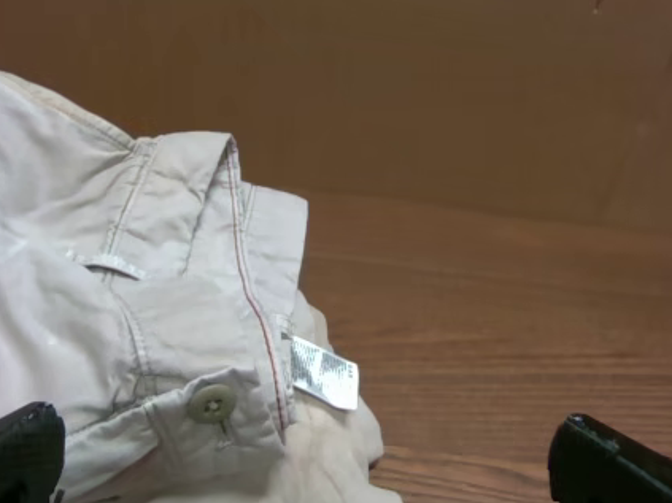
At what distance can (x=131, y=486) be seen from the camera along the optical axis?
175mm

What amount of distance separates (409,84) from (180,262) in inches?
15.16

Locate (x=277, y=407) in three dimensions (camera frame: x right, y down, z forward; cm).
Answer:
(-2.2, 5.8, 19.0)

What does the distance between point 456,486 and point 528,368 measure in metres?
0.132

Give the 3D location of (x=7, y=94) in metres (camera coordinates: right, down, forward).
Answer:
(-0.172, -0.082, 0.260)

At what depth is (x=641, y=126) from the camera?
23.28 inches

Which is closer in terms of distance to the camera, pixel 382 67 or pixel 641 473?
pixel 641 473

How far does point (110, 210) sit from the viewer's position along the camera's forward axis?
0.262 m

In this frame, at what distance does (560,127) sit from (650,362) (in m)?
0.284

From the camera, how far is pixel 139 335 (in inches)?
6.90

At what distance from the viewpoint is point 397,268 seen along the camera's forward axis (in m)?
0.489

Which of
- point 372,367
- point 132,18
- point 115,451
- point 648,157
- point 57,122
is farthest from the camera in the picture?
point 648,157

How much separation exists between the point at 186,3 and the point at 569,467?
54.6 centimetres

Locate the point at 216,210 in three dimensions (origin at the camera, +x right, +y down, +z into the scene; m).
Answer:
(-0.069, -0.024, 0.296)

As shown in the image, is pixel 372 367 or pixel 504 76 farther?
pixel 504 76

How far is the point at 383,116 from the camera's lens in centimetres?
58.0

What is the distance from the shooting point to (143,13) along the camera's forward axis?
517mm

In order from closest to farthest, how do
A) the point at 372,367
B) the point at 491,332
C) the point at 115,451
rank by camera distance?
the point at 115,451 < the point at 372,367 < the point at 491,332

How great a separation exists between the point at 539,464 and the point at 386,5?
0.433m

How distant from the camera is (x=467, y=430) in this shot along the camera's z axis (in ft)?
1.077

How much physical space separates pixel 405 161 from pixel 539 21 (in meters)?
0.195

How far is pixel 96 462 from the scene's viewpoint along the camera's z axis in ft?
0.521

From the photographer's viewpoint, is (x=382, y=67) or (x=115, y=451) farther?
(x=382, y=67)
